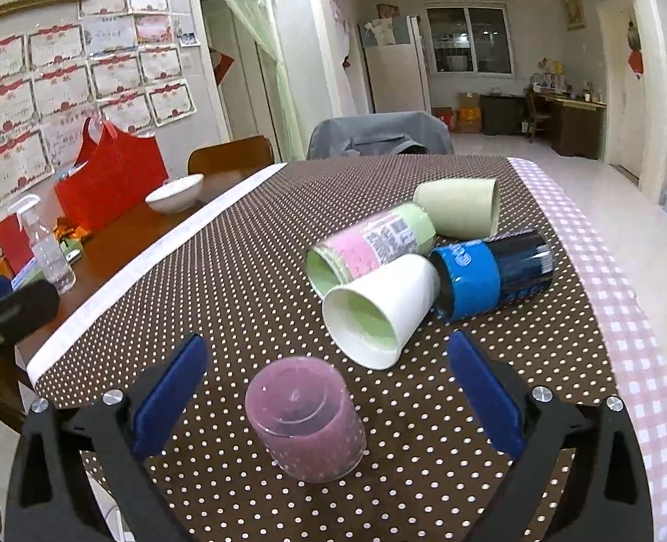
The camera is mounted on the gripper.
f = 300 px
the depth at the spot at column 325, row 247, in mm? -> 275 millimetres
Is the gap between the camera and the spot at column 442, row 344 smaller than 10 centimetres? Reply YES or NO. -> NO
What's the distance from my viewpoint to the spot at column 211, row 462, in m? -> 0.176 metres
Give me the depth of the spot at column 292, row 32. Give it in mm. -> 1858 millimetres
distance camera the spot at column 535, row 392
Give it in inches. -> 2.6 inches
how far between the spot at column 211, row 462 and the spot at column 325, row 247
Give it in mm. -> 208 millimetres
